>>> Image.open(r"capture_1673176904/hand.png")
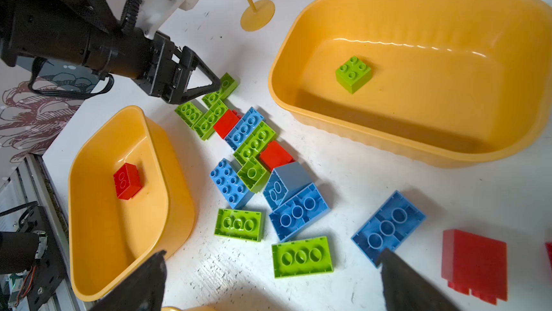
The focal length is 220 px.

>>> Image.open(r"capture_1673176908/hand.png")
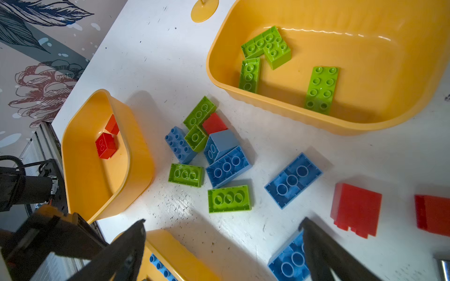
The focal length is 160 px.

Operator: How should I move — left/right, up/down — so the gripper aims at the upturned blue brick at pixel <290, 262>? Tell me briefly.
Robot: About 2.9 inches to the right and 4.2 inches down.
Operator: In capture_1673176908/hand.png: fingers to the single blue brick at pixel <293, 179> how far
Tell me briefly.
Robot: Roughly 5.3 inches.
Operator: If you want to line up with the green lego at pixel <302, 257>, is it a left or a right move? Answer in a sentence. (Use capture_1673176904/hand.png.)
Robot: I'm going with right.
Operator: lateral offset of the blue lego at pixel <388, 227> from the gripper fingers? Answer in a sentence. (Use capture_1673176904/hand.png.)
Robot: I'd say 4.4 inches to the right.
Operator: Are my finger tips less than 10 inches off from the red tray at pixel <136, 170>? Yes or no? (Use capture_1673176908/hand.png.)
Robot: yes
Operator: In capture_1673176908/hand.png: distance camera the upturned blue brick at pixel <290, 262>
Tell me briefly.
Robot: Somewhere near 6.9 inches.
